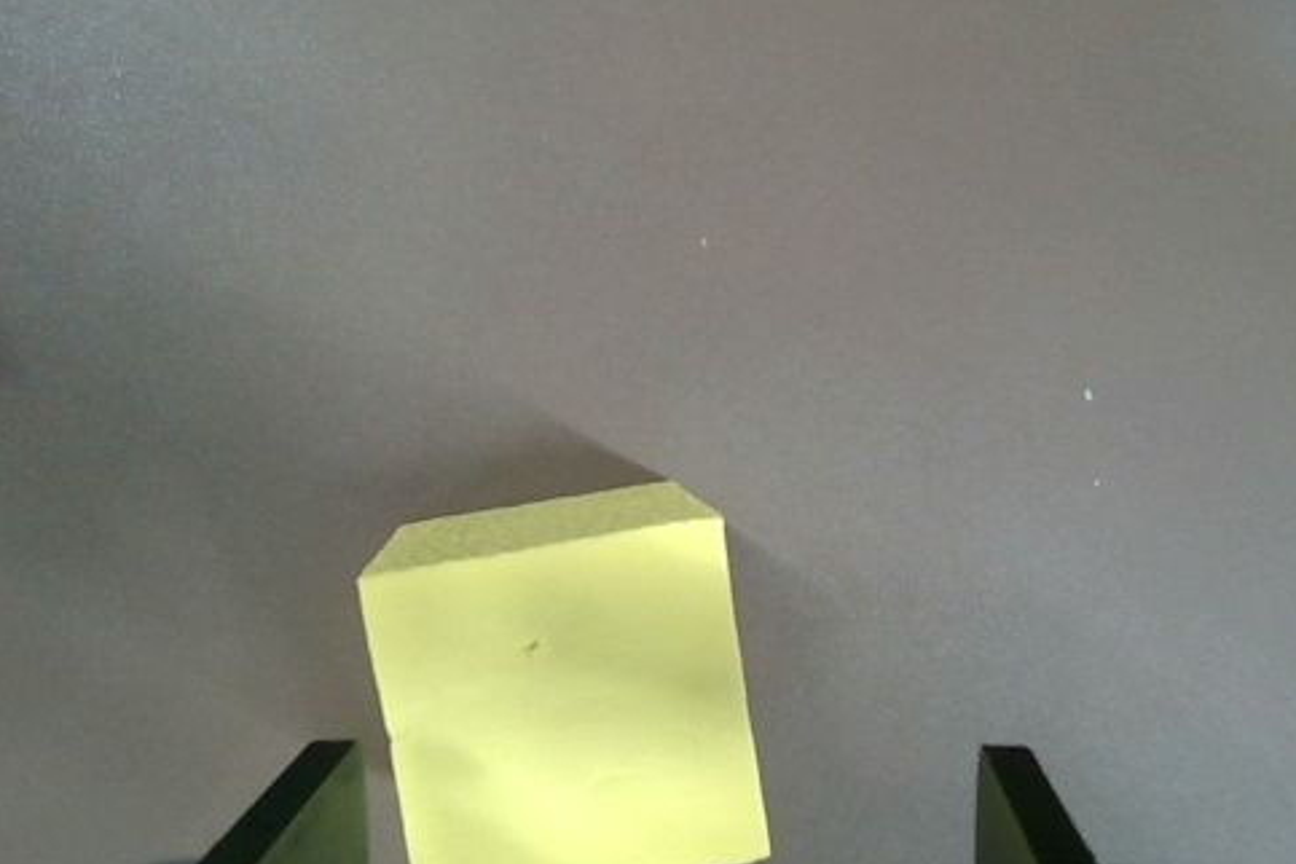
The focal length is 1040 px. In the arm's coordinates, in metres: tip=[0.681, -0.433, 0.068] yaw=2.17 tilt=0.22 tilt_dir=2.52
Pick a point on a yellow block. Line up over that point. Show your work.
Yellow block: pixel (551, 639)
Going straight down, the gripper lands at: (661, 780)
Error right in the image ~ -0.018 m
Error up in the image ~ 0.025 m
Image right, in the arm's axes = (cos(yaw), sin(yaw)) = (cos(2.17), sin(2.17)) = (-0.564, 0.826)
Image up, in the arm's axes = (-sin(yaw), cos(yaw)) = (-0.826, -0.564)
Move = error right * image right + error up * image up = -0.018 * (-0.564, 0.826) + 0.025 * (-0.826, -0.564) = (-0.010, -0.029) m
Target = tip + move = (0.681, -0.433) + (-0.010, -0.029) = (0.671, -0.462) m
Distance to move = sqrt((-0.010)**2 + (-0.029)**2) = 0.031 m
Lined up before the move (within 0.02 m)? 0.031 >= 0.02, so no
